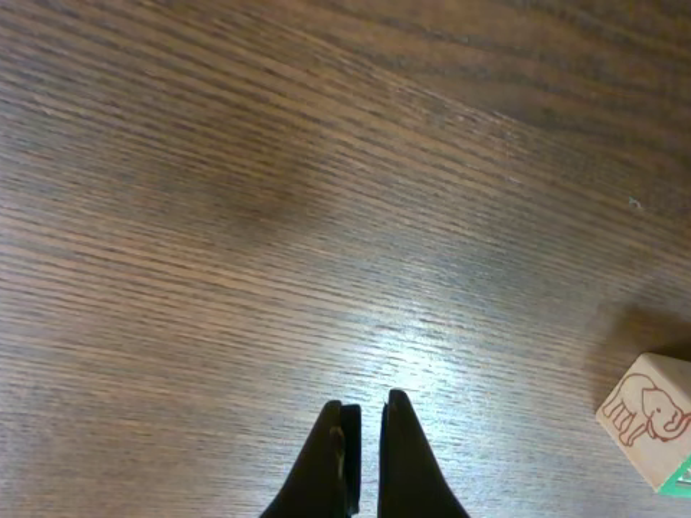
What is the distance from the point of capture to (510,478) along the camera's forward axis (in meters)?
0.17

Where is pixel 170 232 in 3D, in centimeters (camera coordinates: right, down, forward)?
(-4.0, -0.6, 10.9)

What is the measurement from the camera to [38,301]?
11.1 cm

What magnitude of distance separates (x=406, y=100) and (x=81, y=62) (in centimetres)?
6.6

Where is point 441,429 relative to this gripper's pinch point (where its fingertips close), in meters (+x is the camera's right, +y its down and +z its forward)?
(0.031, 0.023, 0.060)

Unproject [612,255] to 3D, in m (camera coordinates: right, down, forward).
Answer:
(0.077, -0.001, 0.132)

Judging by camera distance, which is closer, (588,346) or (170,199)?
(170,199)

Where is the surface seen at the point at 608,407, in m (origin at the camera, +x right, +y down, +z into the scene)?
(0.089, 0.051, 0.156)

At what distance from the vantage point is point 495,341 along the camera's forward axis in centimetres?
14.0

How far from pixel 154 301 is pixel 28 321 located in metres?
0.03

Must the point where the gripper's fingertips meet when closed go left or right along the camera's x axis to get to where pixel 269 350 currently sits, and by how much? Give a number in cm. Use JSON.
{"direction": "left", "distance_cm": 2.1}

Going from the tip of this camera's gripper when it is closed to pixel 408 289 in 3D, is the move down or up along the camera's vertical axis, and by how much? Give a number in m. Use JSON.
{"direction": "up", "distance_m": 0.026}

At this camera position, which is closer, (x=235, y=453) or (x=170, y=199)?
(x=170, y=199)

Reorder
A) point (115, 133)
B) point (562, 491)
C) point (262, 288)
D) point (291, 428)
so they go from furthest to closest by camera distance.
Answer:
point (562, 491), point (291, 428), point (262, 288), point (115, 133)

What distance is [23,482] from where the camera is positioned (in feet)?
0.45

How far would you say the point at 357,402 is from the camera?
143 mm

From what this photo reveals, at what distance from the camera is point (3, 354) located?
11.6 cm

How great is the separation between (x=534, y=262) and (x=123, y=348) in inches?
4.43

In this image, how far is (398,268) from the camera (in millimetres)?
123

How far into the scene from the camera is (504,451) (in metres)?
0.17

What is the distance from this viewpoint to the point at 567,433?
0.547 ft

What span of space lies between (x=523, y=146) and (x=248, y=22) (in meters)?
0.07

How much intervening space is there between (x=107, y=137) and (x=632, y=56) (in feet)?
0.39

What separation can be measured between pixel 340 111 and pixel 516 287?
2.78 inches

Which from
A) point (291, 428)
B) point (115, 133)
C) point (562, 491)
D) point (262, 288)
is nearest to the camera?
point (115, 133)

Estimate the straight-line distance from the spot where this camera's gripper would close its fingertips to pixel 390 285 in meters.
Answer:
0.04

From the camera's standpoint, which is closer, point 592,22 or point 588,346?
point 592,22
